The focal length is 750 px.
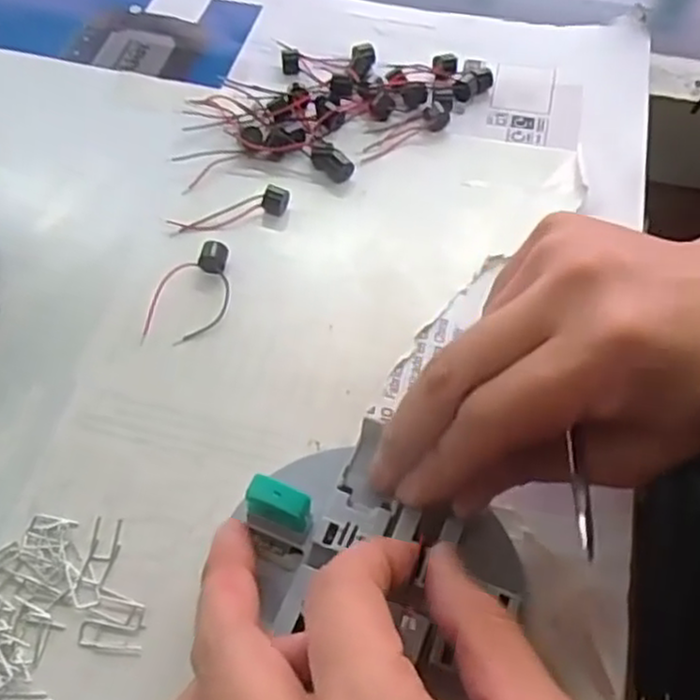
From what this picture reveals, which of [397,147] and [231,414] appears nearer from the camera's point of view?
[231,414]

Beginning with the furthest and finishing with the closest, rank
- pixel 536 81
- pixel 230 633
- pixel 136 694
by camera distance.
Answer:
pixel 536 81 > pixel 136 694 > pixel 230 633

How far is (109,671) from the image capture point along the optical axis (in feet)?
0.789

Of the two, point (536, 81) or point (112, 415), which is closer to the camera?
point (112, 415)

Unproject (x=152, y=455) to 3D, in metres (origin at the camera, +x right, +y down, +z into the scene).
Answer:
(-0.075, 0.040, 0.283)

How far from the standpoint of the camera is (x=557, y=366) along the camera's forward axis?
0.207 meters

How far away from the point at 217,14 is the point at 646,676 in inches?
16.79

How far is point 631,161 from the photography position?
0.379 meters

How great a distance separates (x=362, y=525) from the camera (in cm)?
25.0

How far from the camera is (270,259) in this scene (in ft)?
1.106

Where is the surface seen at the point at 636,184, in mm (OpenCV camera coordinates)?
(142, -82, 371)

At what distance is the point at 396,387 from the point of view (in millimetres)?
303

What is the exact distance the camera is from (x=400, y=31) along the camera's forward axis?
431mm

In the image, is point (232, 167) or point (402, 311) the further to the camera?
point (232, 167)

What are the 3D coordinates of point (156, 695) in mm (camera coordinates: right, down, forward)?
(-62, 110, 238)

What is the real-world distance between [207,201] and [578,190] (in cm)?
17.4

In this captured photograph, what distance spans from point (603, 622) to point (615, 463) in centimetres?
5.9

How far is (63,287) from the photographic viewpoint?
0.321 metres

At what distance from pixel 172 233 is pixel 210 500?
0.131 meters

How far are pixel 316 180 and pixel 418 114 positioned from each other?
0.071 metres

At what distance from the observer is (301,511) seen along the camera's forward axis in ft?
0.766

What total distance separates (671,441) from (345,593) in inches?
4.37

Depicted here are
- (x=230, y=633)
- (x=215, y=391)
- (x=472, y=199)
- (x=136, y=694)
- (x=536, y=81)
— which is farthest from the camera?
(x=536, y=81)
